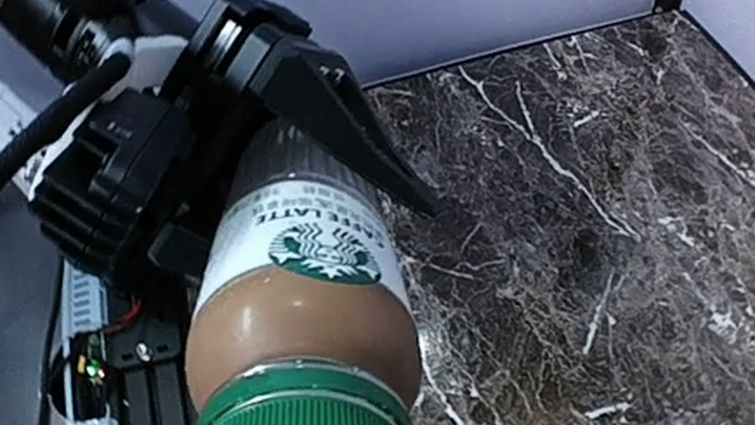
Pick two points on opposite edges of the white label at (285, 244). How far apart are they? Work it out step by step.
Actual size ≈ 4.4 cm
Edge pixels: (212, 247), (389, 242)
Size in pixels = √((389 − 212)² + (247 − 242)²) = 177 px
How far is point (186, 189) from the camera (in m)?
0.20
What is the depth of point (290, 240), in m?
0.13
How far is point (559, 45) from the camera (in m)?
0.68
